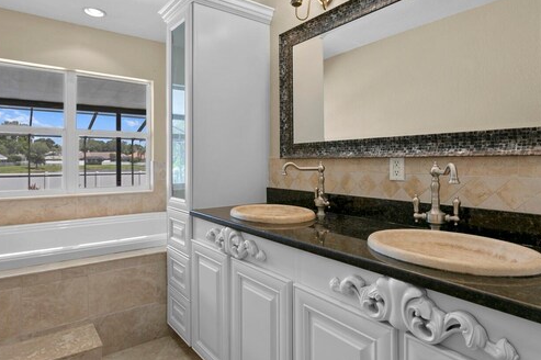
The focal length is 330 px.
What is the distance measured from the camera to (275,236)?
4.42 feet

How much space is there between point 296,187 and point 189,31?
120 cm

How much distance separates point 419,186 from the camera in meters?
1.52

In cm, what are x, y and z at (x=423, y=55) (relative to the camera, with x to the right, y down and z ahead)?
(70, -58, 152)

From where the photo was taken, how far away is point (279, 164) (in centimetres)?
233

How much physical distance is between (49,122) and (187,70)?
2112mm

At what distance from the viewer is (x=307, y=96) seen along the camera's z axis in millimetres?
2096

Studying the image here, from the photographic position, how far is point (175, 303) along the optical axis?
230cm

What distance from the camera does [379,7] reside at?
166 cm

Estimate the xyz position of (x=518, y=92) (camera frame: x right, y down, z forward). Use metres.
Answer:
(0.90, -0.32, 1.21)

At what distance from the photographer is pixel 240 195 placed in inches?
89.7

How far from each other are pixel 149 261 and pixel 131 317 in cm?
38

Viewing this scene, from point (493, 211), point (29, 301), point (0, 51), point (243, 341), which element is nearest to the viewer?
point (493, 211)

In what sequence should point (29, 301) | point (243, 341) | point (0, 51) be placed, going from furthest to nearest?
point (0, 51), point (29, 301), point (243, 341)

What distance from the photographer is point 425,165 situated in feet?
4.95

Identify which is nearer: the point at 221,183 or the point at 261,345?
the point at 261,345

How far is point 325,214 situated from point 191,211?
2.65 feet

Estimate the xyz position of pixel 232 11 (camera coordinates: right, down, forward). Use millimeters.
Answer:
(-257, -1125, 2150)

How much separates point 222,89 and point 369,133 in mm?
988

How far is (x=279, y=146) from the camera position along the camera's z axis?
2327mm

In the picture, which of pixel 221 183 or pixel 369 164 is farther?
pixel 221 183

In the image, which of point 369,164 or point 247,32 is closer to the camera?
point 369,164

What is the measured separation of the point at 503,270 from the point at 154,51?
3875 mm
